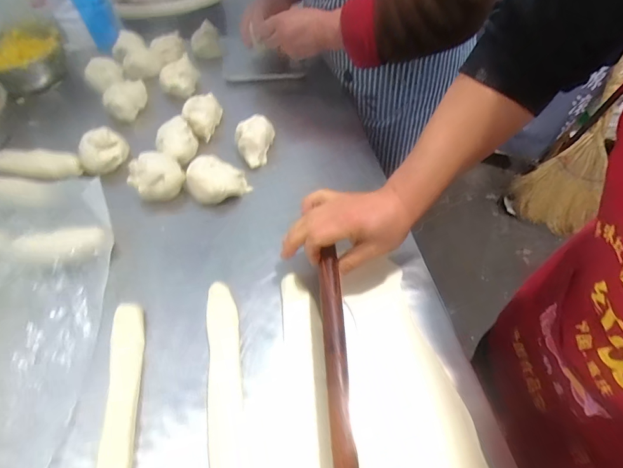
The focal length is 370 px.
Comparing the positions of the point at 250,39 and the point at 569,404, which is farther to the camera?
the point at 250,39

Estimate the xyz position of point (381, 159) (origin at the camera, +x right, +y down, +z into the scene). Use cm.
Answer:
(16.9, -17.9, 87.7)

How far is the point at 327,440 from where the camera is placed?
0.356 m

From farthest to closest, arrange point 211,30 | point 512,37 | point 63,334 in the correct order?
point 211,30, point 63,334, point 512,37

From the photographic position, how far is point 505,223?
1.555m

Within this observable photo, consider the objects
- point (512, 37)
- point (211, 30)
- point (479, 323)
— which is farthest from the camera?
point (479, 323)

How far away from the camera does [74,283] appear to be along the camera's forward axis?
1.446ft

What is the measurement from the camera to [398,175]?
412 millimetres

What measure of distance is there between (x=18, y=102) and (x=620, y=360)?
1.003 m

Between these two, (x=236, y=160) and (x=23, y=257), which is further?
(x=236, y=160)

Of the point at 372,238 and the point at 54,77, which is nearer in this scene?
the point at 372,238

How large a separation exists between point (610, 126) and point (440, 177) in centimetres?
153.6

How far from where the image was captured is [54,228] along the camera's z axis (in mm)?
474

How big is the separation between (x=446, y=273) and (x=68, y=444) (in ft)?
4.278

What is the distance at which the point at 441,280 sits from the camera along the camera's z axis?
1399 millimetres

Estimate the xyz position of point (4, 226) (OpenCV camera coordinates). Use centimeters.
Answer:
(-39.8, -1.0, 47.5)

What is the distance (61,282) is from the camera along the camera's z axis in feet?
1.446

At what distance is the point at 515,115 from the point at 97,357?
51.1cm

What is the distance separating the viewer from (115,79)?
26.90 inches

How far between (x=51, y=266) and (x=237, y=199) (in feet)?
0.830

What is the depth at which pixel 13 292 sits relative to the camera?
42.6cm

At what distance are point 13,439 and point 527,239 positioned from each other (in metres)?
1.652

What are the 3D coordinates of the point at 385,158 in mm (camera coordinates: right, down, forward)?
(177, -180, 877)
